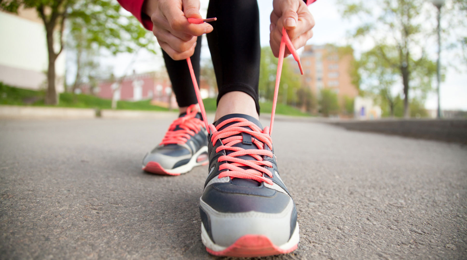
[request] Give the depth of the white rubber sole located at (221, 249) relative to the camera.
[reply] 0.31m
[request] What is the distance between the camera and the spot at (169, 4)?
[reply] 0.42m
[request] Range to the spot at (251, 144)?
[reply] 0.42m
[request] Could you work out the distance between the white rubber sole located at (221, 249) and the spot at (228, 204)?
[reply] 0.05m
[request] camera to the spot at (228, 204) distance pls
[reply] 0.34m
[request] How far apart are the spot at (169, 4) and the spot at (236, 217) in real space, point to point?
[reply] 0.30m
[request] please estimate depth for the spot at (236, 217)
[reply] 0.32m
